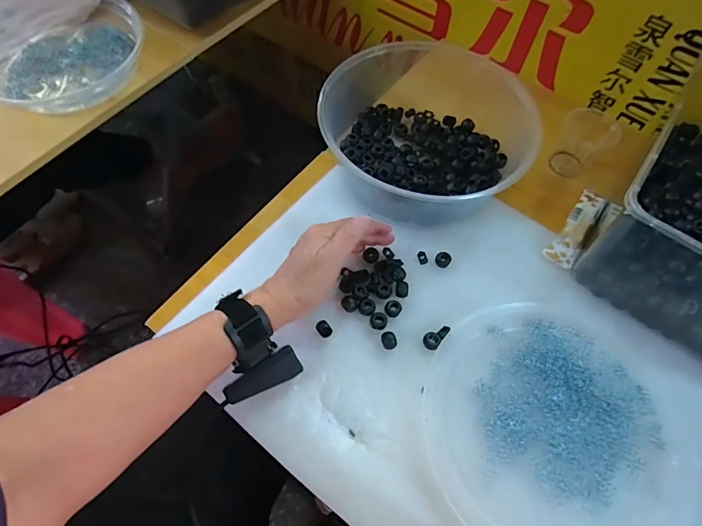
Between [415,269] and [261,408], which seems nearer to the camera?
[261,408]

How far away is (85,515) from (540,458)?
0.48 meters

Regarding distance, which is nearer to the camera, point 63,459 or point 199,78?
point 63,459

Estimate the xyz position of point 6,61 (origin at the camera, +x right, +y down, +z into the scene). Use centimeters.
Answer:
(-47.5, -27.8, 56.5)

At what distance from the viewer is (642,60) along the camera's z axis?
0.52 meters

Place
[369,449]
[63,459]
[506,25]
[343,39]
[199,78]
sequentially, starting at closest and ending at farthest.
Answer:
[63,459], [369,449], [506,25], [343,39], [199,78]

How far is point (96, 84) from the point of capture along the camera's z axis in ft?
1.75

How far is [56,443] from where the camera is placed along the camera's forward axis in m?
0.25

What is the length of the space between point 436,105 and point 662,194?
0.29m

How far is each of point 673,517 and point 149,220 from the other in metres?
1.07

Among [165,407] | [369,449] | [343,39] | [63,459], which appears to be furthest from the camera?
[343,39]

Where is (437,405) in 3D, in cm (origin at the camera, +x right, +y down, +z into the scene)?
(8.4, 13.8, 39.7)

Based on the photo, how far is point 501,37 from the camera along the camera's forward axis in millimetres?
609

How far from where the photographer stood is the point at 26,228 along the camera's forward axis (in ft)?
3.44

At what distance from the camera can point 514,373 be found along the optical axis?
0.41m

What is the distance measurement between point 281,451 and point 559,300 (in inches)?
13.04

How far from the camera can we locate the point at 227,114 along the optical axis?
113.8 cm

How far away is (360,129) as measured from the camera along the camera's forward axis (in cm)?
54.1

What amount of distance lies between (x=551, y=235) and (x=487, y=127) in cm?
16.4

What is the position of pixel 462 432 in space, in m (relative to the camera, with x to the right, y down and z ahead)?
(0.106, 0.161, 0.388)

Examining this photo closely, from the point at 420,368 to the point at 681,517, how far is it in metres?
0.26

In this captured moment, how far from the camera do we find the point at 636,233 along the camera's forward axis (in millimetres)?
436

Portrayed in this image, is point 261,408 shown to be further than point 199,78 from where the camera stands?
No
